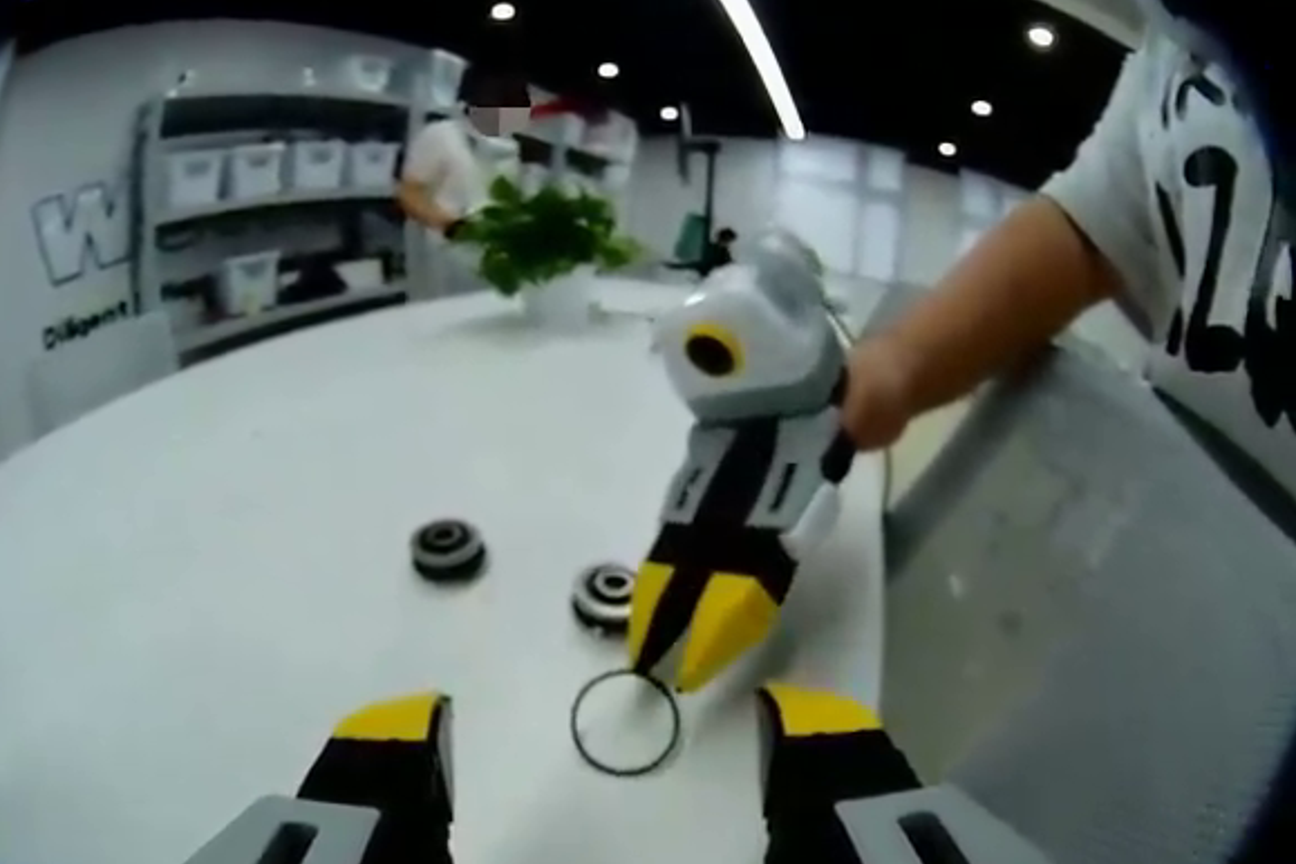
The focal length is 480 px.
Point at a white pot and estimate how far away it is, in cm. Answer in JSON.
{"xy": [556, 305], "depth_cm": 88.8}
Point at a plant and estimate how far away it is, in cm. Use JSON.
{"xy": [531, 238], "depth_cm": 79.2}
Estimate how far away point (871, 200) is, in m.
3.888
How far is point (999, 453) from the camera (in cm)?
24.1
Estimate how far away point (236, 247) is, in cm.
175.1
